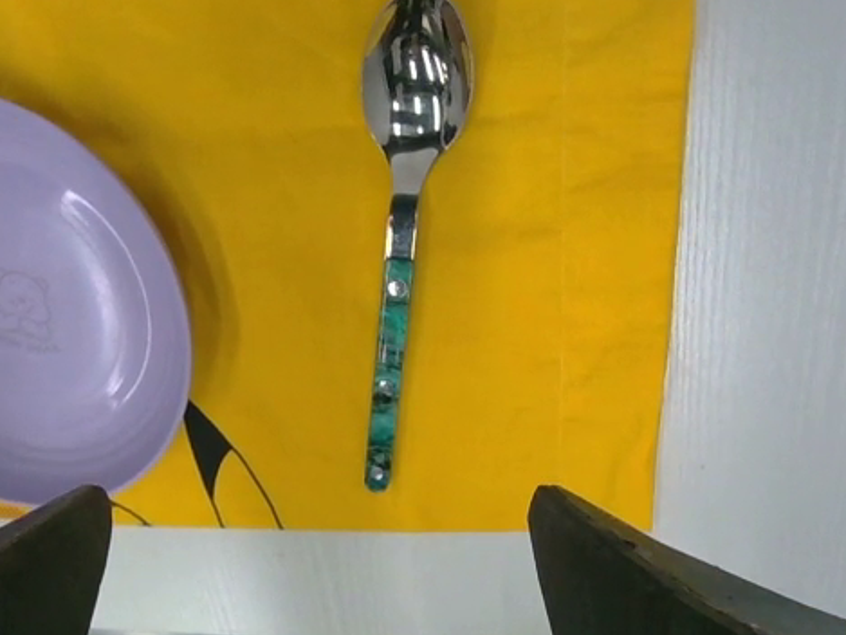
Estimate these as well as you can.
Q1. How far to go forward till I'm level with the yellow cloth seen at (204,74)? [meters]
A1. 0.199 m.

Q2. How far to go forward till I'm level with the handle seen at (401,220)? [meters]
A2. 0.156 m.

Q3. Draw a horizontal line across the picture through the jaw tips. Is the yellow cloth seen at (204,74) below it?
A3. No.

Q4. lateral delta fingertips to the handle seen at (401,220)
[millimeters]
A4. 31 mm to the right.

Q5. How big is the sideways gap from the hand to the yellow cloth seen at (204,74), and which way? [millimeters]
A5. 48 mm to the left.

